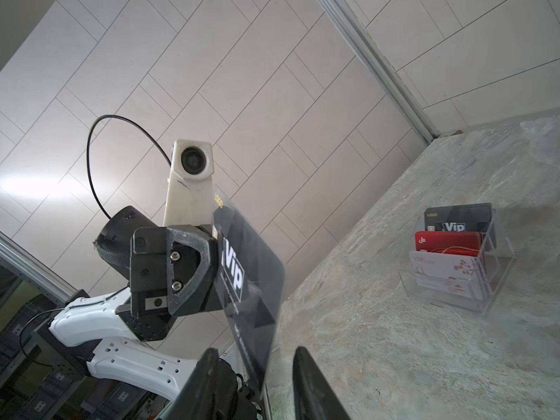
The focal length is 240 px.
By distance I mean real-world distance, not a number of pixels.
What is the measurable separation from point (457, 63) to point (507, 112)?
142 millimetres

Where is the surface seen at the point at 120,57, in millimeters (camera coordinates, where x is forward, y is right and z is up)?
(595, -419, 372)

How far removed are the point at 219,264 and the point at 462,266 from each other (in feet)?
1.121

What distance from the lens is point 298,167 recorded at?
716mm

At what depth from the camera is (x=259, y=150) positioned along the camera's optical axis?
68.9cm

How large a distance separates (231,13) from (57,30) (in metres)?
0.439

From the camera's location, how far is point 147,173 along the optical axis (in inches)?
24.94

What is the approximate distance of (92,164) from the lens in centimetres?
60.1

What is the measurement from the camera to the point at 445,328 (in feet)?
1.108

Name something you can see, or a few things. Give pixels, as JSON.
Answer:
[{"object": "clear tiered stand", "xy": [454, 261]}]

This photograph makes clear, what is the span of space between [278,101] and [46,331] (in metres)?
0.684

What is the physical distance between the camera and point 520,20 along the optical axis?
0.462m

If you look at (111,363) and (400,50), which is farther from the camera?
(400,50)

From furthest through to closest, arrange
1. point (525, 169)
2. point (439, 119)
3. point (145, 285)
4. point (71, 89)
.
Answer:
point (439, 119), point (71, 89), point (525, 169), point (145, 285)

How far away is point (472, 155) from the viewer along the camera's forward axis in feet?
1.802

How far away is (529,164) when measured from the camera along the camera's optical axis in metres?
0.441

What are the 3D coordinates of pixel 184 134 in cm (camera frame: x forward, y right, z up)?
(64.4, -27.0, 19.4)

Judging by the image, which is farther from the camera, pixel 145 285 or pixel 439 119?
pixel 439 119
